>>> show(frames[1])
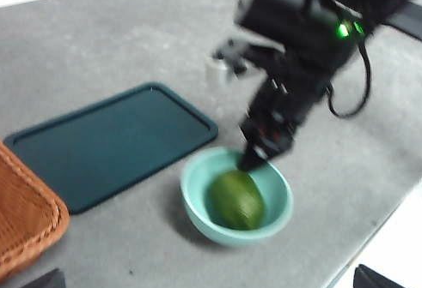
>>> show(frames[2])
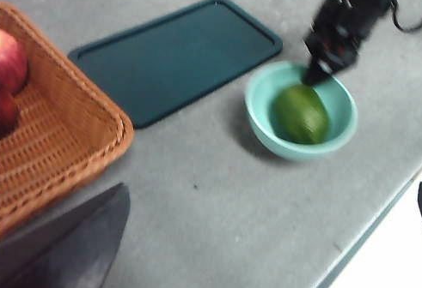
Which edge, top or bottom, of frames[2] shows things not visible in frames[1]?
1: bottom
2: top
1: bottom
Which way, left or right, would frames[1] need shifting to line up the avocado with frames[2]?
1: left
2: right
2: right
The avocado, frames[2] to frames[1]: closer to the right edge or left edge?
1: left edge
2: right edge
1: left edge
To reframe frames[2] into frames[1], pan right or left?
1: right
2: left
1: right
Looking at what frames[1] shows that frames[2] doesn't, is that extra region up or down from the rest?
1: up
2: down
1: up
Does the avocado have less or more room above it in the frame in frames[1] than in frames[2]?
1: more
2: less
1: more
